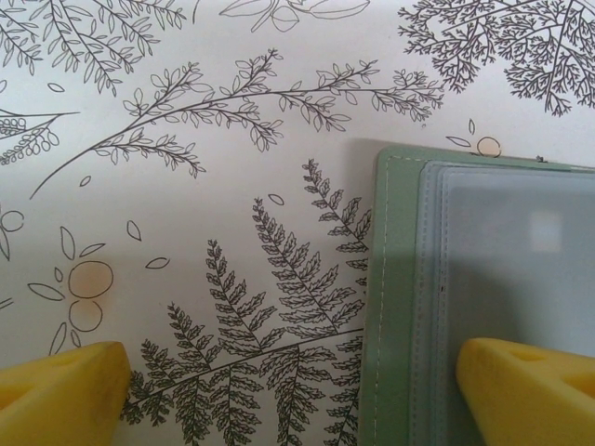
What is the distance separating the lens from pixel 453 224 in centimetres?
9.6

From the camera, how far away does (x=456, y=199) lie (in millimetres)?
98

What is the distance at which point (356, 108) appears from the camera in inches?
4.50

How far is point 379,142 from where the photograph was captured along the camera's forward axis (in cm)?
11.2

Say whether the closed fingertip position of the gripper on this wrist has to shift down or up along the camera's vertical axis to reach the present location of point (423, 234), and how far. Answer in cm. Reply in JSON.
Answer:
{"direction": "up", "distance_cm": 3.1}

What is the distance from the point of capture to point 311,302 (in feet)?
0.336

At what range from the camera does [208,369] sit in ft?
0.324

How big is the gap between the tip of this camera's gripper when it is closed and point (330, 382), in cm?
1.2

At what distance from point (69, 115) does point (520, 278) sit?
141 millimetres

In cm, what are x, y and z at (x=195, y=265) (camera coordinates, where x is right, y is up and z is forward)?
(-3.0, -1.2, 10.4)

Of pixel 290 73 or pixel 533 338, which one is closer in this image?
pixel 533 338

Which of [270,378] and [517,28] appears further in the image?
[517,28]

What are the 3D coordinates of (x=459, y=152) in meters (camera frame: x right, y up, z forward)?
(0.049, 0.022, 0.112)

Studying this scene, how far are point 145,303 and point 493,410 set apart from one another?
0.093 meters

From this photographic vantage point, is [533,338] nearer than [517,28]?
Yes

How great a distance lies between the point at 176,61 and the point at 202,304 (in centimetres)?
7.8

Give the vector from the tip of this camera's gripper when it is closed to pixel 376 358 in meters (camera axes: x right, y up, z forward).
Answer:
(0.018, -0.001, 0.002)

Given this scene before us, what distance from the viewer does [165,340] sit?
10.0 centimetres

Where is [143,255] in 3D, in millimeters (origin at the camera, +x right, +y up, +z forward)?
(-46, -9, 105)

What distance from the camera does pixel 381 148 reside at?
0.112 meters

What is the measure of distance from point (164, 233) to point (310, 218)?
0.142 ft

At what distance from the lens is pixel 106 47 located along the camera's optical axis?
4.64 inches

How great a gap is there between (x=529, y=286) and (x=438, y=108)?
0.195ft

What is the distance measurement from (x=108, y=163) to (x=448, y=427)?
0.120 metres

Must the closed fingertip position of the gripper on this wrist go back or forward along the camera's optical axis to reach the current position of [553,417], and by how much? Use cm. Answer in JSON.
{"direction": "back", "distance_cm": 2.9}
